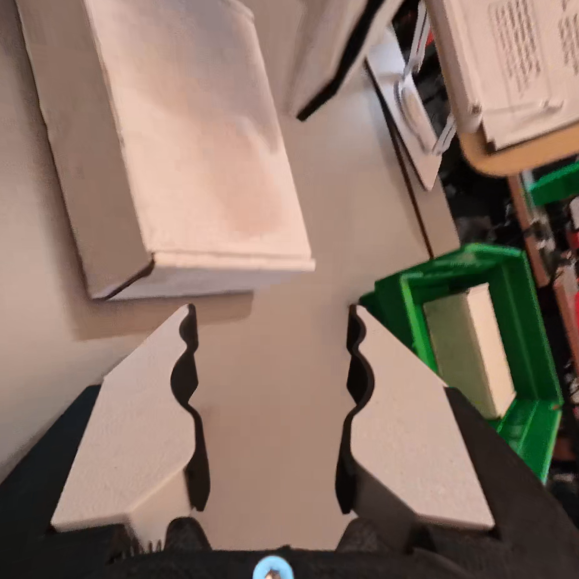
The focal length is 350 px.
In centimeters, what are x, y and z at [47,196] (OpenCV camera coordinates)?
(-11.2, -4.1, 16.2)

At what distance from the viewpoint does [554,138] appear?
17.24 inches

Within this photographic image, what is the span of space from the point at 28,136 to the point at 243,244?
109 millimetres

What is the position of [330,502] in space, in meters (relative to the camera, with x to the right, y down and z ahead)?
(0.029, 0.159, 0.239)

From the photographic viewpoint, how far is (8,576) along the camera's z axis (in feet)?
0.147

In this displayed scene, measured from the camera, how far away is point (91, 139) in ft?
0.478

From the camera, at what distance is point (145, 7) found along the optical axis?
164mm

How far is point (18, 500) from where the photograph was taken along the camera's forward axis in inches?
2.19

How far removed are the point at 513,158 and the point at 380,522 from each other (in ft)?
1.610

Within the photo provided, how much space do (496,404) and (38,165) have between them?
0.471 m

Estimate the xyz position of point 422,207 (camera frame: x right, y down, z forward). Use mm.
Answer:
(197, -115, 560)

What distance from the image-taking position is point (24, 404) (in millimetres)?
128

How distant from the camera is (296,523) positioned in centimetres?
21.0

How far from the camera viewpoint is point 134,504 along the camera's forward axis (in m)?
0.056

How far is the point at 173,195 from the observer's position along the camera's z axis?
0.145 metres
